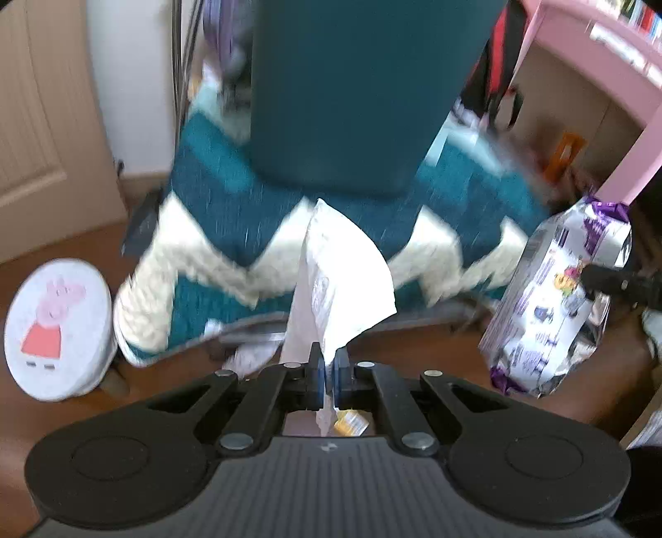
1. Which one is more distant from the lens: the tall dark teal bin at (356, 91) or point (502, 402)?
tall dark teal bin at (356, 91)
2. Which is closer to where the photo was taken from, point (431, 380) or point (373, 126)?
point (431, 380)
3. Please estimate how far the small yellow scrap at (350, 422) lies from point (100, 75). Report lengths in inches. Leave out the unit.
36.1
